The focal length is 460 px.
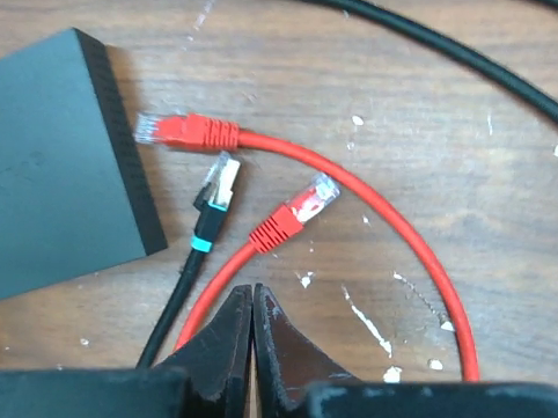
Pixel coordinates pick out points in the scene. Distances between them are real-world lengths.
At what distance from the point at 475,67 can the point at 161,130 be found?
133mm

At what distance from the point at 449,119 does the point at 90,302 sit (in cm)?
18.6

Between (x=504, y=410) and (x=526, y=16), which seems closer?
(x=504, y=410)

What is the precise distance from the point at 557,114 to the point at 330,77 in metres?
0.090

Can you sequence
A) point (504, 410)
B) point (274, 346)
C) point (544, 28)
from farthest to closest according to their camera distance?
1. point (544, 28)
2. point (274, 346)
3. point (504, 410)

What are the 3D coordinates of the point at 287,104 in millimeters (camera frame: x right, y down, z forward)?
(3, -45, 201)

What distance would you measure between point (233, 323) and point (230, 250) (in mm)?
104

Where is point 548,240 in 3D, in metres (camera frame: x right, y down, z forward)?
(0.110, 0.013, 0.190)

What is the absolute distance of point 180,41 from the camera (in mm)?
206

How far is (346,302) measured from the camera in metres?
0.203

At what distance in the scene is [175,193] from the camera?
211mm

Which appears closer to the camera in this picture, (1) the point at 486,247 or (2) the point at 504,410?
(2) the point at 504,410

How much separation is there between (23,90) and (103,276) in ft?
0.297

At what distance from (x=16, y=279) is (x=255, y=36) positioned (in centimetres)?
15.2

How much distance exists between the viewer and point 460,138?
0.192 meters

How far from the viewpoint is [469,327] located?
0.634 feet

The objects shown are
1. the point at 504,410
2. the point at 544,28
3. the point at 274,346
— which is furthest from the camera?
the point at 544,28

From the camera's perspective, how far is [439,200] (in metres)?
0.195

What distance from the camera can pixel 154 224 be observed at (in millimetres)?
205

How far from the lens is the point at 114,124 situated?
0.196 m

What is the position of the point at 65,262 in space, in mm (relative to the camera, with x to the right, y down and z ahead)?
(-94, 23, 194)

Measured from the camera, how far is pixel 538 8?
0.186 metres
